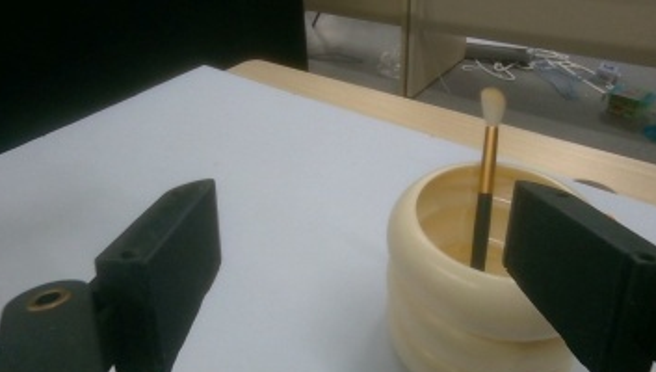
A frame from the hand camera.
Query: Find the depth of the spot at 249,294.
[A] 11.4in
[B] 16.4in
[C] 23.4in
Result: A
Query: At what distance from the camera does the spot at 242,131 appear?
[A] 35.6in
[B] 18.6in
Result: B
Query: Along the viewing direction, how far away is the spot at 177,21?
[A] 39.5in
[B] 80.5in
[C] 19.4in
Result: A
Query: The spot at 376,218 — depth?
[A] 7.1in
[B] 13.5in
Result: B
Query: For this image, determine the depth of the spot at 642,75.
[A] 41.4in
[B] 72.3in
[C] 126.2in
Result: B
Query: 46in — is the spot at 409,38 closer than that to the camera?
[A] Yes
[B] No
Result: B
